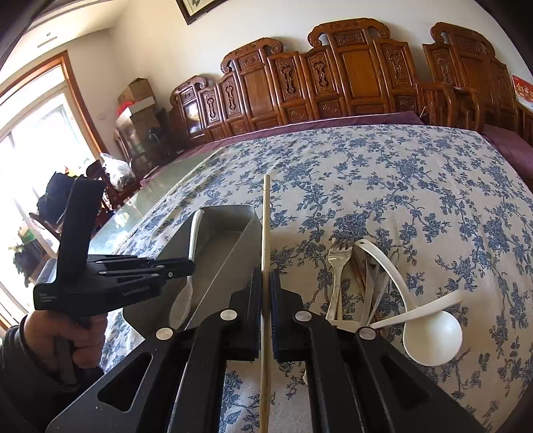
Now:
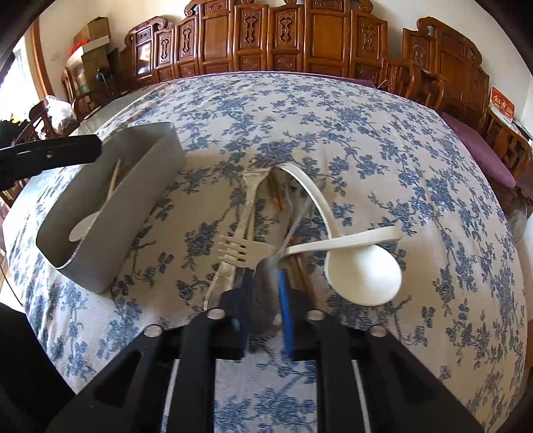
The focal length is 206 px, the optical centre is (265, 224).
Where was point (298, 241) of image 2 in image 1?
[380, 315]
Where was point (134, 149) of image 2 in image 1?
[213, 227]
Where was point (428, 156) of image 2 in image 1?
[482, 195]
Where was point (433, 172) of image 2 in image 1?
[488, 213]
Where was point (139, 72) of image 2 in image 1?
[191, 132]
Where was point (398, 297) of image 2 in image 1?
[460, 351]
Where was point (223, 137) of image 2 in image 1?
[298, 213]
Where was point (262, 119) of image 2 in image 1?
[330, 188]
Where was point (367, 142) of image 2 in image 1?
[428, 198]
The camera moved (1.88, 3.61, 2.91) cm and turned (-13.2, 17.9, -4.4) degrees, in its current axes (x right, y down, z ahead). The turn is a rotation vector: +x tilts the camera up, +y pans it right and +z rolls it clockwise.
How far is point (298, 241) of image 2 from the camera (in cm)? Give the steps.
In image 1: (380, 315)
Lens distortion: too large to triangulate
Depth by eye ≈ 16.6 cm
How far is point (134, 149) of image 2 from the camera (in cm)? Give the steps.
In image 1: (213, 227)
Lens distortion: too large to triangulate
Depth by eye ≈ 24.9 cm
